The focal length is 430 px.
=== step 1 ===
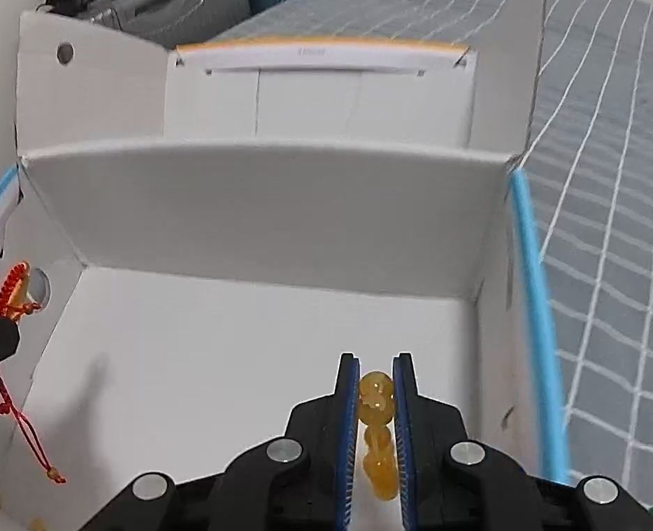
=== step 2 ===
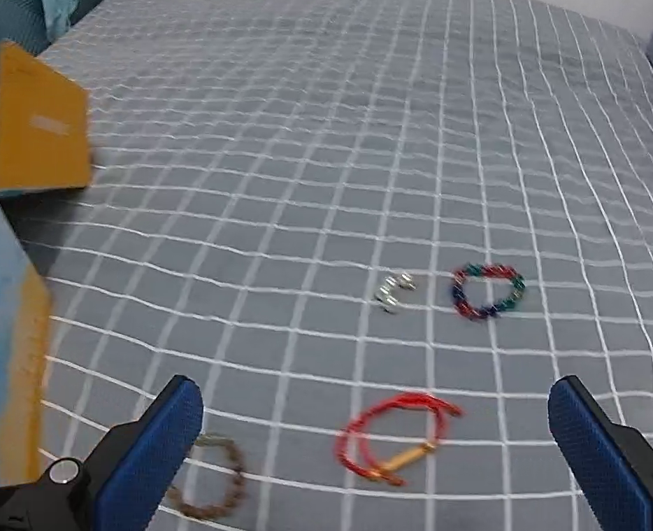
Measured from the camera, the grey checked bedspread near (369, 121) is 54.0 centimetres away.
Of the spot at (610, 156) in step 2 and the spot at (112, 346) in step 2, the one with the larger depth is the spot at (610, 156) in step 2.
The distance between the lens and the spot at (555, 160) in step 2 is 49.2 centimetres.
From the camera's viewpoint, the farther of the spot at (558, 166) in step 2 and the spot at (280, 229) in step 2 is the spot at (558, 166) in step 2.
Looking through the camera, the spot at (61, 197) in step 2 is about 44.1 centimetres away.
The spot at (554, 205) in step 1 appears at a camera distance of 34.6 centimetres.
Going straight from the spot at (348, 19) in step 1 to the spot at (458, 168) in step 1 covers 65.4 centimetres.
